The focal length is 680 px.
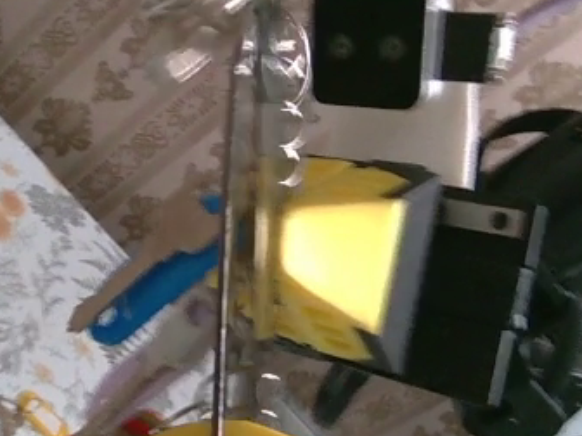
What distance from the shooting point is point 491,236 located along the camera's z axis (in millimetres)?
222

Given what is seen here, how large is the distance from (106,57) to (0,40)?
0.116 meters

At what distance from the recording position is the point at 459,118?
238 millimetres

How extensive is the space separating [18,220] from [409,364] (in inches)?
17.96

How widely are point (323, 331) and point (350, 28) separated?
0.108 meters

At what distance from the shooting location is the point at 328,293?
0.165 m

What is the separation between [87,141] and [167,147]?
8.9 centimetres

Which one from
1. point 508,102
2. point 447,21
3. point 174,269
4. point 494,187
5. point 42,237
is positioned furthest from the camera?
point 508,102

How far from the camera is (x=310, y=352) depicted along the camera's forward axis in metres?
0.203

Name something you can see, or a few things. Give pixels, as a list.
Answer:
- hoop (227, 239)

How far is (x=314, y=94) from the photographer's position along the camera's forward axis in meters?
0.240

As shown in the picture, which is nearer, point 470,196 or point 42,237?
point 470,196

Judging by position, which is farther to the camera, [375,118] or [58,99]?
[58,99]

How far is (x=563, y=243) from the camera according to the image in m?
0.281

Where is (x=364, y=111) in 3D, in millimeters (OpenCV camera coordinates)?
(25, -38, 245)

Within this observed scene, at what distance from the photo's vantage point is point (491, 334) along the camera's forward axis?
0.702ft

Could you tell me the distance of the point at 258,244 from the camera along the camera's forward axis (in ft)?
0.522

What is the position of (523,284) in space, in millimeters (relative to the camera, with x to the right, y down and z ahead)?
(70, 20, 218)
